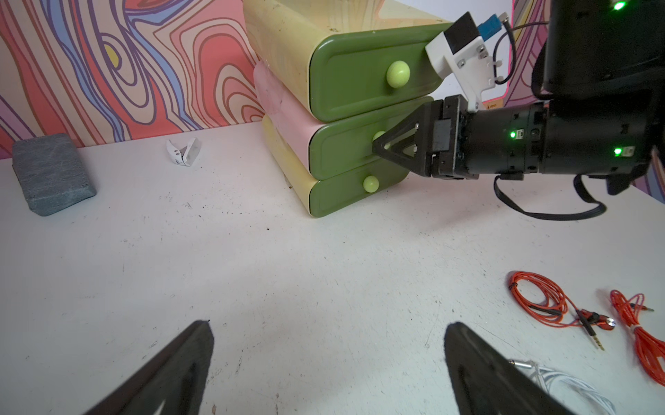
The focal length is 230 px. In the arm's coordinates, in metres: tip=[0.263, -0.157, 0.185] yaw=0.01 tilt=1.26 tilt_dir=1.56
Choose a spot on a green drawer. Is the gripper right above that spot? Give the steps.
Green drawer: at (352, 58)
Going straight down, the gripper lands at: (322, 401)
Gap right in the picture ≈ 0.014 m
Gap up in the picture ≈ 0.207 m
Picture right, in the arm's axes = (cos(yaw), sin(yaw)) = (cos(0.01), sin(0.01)) = (1.000, 0.010)
Picture up, in the arm's axes = (-sin(yaw), cos(yaw)) = (-0.010, 1.000)
Move = gap right * picture right + gap up * picture up = 0.014 * (1.000, 0.010) + 0.207 * (-0.010, 1.000) = (0.012, 0.207) m
Target = tip + move = (0.263, -0.157) + (0.012, 0.207) = (0.275, 0.050) m
Length of the move = sqrt(0.012^2 + 0.207^2) = 0.207 m
Lined up (within 0.02 m)? 0.207 >= 0.02, so no
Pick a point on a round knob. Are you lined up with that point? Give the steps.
Round knob: at (398, 74)
Going straight down, the gripper lands at: (322, 401)
Gap right in the picture ≈ 0.065 m
Gap up in the picture ≈ 0.225 m
Picture right, in the arm's axes = (cos(yaw), sin(yaw)) = (cos(0.01), sin(0.01)) = (1.000, 0.010)
Picture up, in the arm's axes = (-sin(yaw), cos(yaw)) = (-0.010, 1.000)
Move = gap right * picture right + gap up * picture up = 0.065 * (1.000, 0.010) + 0.225 * (-0.010, 1.000) = (0.063, 0.226) m
Target = tip + move = (0.263, -0.157) + (0.063, 0.226) = (0.326, 0.069) m
Length of the move = sqrt(0.063^2 + 0.226^2) = 0.235 m
Lined up (within 0.02 m)? 0.235 >= 0.02, so no
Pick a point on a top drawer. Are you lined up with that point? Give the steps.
Top drawer: at (331, 46)
Going straight down, the gripper lands at: (322, 401)
Gap right in the picture ≈ -0.005 m (measured in the arm's xy plane; from this camera angle, the point appears right of the landing spot)
Gap up in the picture ≈ 0.196 m
Picture right, in the arm's axes = (cos(yaw), sin(yaw)) = (cos(0.01), sin(0.01)) = (1.000, 0.010)
Picture up, in the arm's axes = (-sin(yaw), cos(yaw)) = (-0.010, 1.000)
Move = gap right * picture right + gap up * picture up = -0.005 * (1.000, 0.010) + 0.196 * (-0.010, 1.000) = (-0.007, 0.196) m
Target = tip + move = (0.263, -0.157) + (-0.007, 0.196) = (0.256, 0.039) m
Length of the move = sqrt((-0.007)^2 + 0.196^2) = 0.196 m
Lined up (within 0.02 m)? 0.196 >= 0.02, so no
